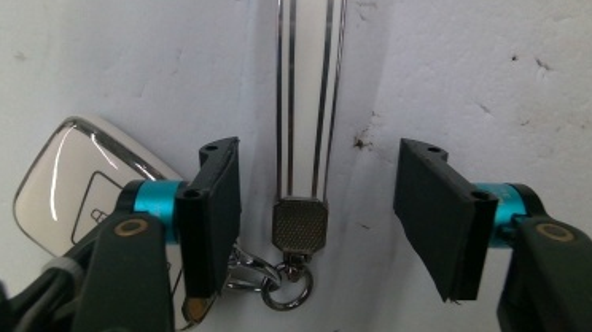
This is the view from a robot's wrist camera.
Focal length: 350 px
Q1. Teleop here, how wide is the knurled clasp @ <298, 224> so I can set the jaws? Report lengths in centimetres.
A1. I'd estimate 1.6cm.

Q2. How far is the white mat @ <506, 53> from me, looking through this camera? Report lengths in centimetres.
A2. Maybe 10.0cm.

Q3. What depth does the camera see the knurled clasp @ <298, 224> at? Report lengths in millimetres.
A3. It's roughly 100mm from the lens.

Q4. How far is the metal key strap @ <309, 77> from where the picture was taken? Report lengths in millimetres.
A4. Approximately 103mm.

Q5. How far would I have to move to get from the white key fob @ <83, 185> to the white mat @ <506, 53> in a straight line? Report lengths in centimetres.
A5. I get 12.6cm.

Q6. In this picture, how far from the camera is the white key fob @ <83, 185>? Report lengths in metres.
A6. The camera is 0.093m from the white key fob @ <83, 185>.

